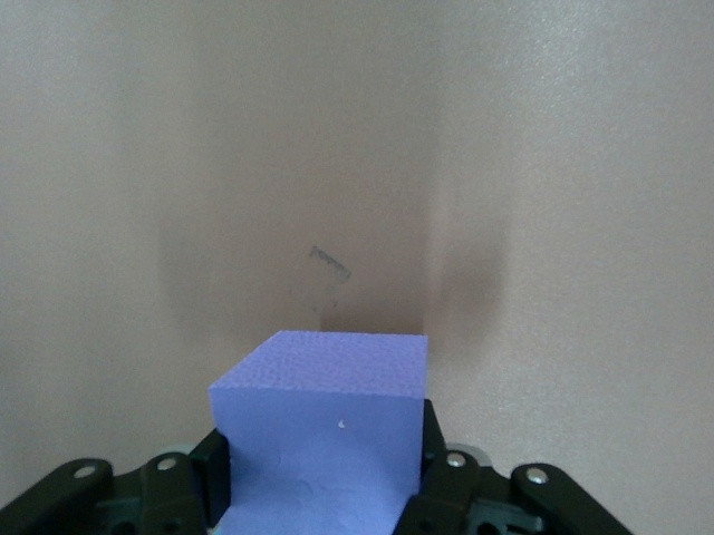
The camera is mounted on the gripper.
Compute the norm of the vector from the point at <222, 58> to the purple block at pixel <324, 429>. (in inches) about 6.2 inches
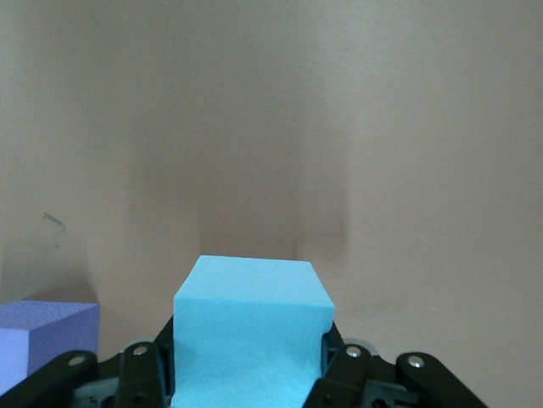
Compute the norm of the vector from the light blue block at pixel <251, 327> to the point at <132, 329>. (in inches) about 5.5 inches
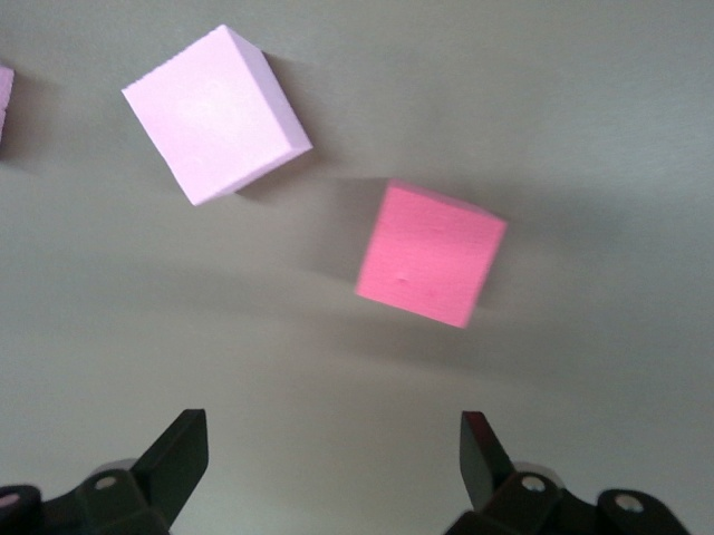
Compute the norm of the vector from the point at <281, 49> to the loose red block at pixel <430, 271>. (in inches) about 6.2 inches
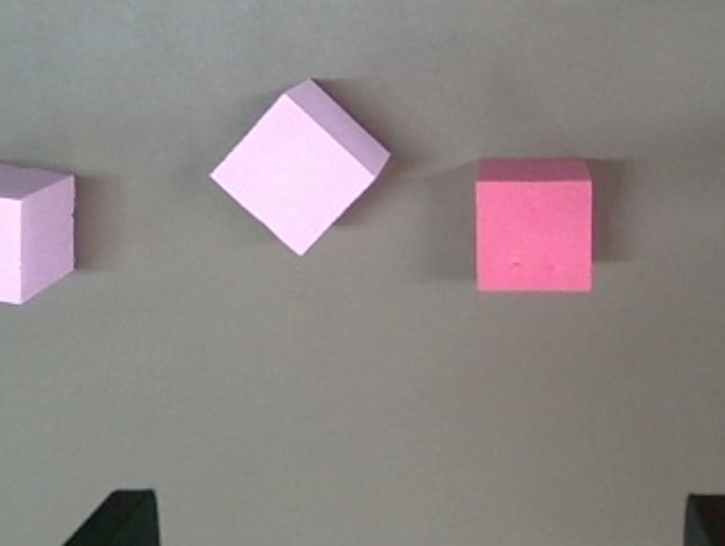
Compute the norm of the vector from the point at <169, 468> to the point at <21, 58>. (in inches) about 10.7 inches
